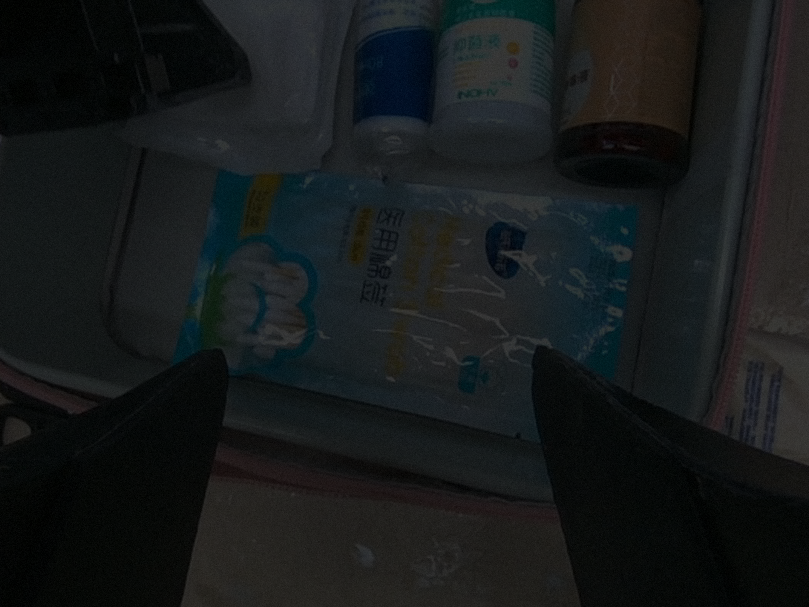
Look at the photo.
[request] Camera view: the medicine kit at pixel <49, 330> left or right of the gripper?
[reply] Left
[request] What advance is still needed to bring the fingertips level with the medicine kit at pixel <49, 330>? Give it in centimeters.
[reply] ~5.9 cm
